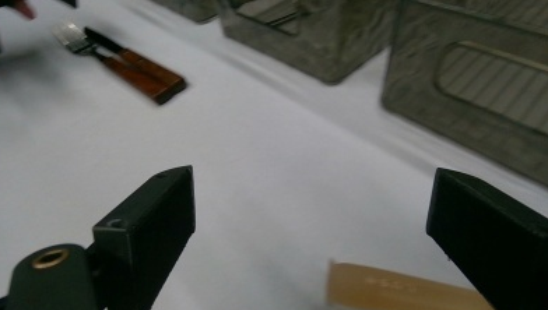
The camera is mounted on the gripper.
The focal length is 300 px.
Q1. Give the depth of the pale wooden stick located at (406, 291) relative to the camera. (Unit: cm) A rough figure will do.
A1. 12 centimeters

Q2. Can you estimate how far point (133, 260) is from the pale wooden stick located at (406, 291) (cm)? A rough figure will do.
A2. 11 centimeters

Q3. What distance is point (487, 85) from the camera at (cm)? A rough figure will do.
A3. 22 centimeters

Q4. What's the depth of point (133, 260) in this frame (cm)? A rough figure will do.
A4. 6 centimeters

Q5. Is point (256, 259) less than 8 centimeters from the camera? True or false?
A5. false

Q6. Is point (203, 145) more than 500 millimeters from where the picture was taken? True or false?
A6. false

